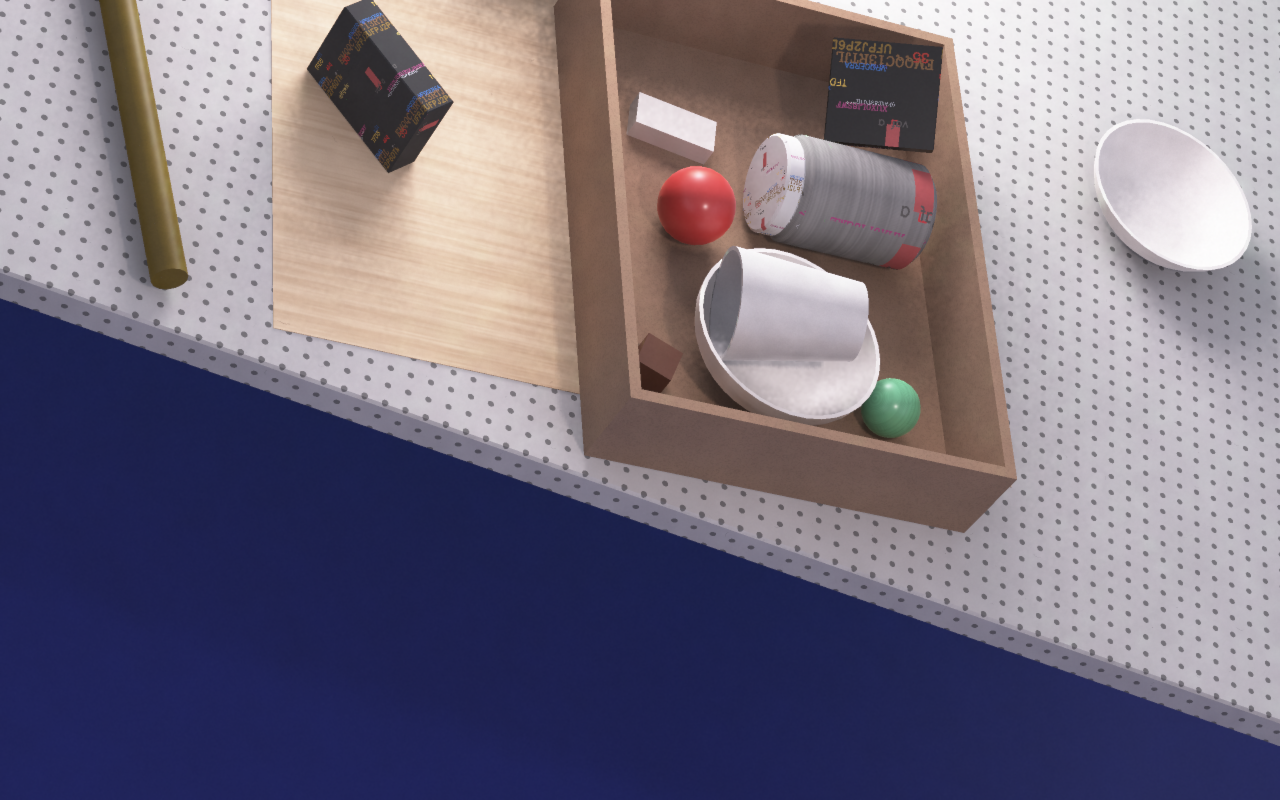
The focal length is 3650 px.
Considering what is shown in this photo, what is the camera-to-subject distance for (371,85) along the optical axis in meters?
2.531

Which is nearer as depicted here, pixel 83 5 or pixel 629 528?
pixel 83 5

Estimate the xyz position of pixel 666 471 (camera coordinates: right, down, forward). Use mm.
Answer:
(18, 49, 2517)

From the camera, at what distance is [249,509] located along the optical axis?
3110 millimetres

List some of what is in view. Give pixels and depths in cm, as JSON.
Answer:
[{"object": "box", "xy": [883, 95], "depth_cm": 266.6}, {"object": "cube", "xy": [657, 363], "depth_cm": 252.6}]

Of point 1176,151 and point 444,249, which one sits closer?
point 444,249

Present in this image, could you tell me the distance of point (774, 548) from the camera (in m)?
2.531

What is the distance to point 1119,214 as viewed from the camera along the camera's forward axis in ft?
9.395

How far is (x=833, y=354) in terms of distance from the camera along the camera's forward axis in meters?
2.549

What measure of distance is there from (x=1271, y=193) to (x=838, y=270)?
1.516 ft

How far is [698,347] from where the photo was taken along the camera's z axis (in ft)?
8.498

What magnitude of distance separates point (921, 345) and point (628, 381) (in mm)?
325

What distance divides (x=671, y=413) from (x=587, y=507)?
82.5 centimetres

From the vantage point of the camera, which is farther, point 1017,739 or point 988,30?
point 1017,739

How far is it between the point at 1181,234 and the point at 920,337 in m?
0.303

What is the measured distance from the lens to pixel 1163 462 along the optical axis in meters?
2.740

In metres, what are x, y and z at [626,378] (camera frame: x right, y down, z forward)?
(-0.009, -0.014, 2.452)

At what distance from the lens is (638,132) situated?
2.670m
